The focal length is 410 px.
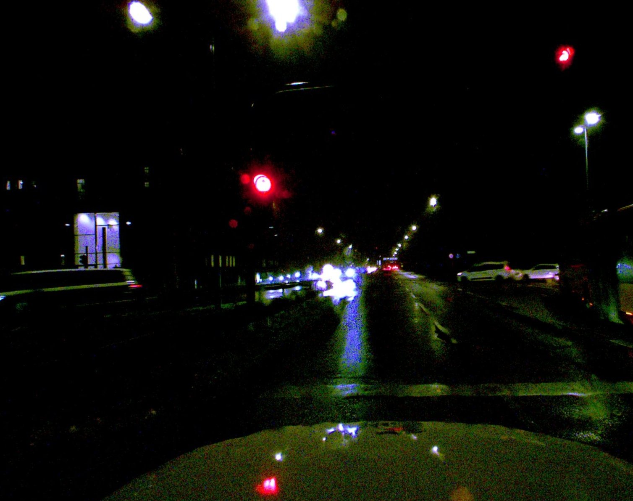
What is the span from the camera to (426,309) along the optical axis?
14.0 metres

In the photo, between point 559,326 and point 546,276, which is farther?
point 546,276

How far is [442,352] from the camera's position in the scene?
700cm

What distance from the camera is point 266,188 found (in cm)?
917

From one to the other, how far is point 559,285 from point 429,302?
7072 mm

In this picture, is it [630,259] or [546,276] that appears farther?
[546,276]

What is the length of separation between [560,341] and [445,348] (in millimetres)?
2452

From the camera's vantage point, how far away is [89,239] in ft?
102

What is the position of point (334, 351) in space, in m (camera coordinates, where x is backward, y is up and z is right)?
(-7.56, -1.86, 0.37)

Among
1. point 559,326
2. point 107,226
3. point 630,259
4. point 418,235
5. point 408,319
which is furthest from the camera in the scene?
point 418,235

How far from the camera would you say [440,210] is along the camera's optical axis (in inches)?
2230

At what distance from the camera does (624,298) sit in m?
8.04

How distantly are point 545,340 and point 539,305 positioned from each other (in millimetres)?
7414

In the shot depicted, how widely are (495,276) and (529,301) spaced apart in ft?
57.7

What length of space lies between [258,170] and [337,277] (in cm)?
4153

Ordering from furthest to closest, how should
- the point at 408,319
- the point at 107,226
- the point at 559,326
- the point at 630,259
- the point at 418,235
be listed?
the point at 418,235, the point at 107,226, the point at 408,319, the point at 559,326, the point at 630,259

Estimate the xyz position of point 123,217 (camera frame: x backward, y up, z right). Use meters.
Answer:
(-46.76, 3.30, -19.68)

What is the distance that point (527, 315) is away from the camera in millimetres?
11466

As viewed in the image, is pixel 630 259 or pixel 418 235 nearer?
pixel 630 259

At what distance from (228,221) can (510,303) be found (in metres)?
54.6

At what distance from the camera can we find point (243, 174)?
30.7ft

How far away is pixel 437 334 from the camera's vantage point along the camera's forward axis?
29.4ft

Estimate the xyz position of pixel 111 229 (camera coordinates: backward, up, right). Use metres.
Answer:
(-31.60, 1.40, -14.12)
